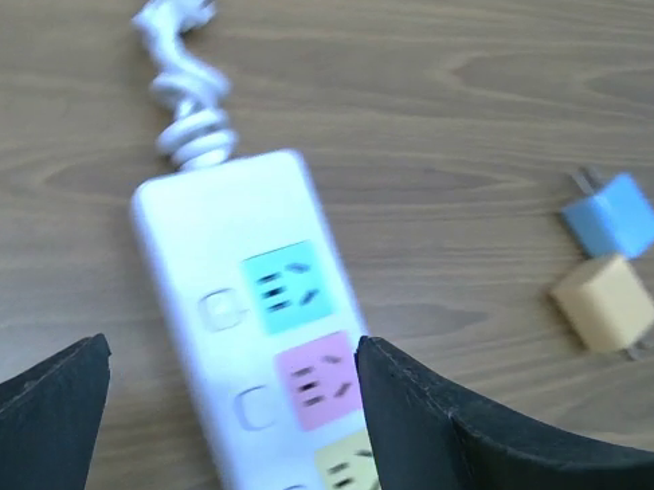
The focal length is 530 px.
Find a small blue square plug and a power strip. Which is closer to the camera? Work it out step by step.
Small blue square plug: pixel (615, 220), depth ≈ 29.8 cm
Power strip: pixel (257, 298), depth ≈ 21.9 cm
Comparison: 21.9 < 29.8
Closer: power strip
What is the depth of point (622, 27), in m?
0.381
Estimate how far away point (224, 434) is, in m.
0.205
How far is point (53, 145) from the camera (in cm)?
23.7
